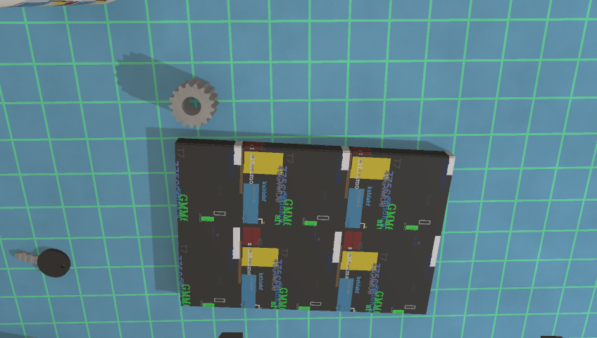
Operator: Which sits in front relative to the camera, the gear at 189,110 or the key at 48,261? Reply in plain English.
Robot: Measured from the camera, the closer of the gear at 189,110 and the key at 48,261 is the gear.
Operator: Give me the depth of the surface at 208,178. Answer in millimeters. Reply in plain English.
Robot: The surface at 208,178 appears at a camera distance of 353 millimeters.
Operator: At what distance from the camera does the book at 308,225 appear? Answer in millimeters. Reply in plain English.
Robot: In this image, the depth of the book at 308,225 is roughly 369 millimeters.
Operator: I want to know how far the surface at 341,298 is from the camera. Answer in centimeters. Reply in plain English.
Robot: The camera sees the surface at 341,298 at a depth of 39.4 centimeters.
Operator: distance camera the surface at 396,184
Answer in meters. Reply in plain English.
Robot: The z-distance from the camera to the surface at 396,184 is 0.358 meters.
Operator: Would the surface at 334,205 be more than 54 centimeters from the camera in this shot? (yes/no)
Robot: No
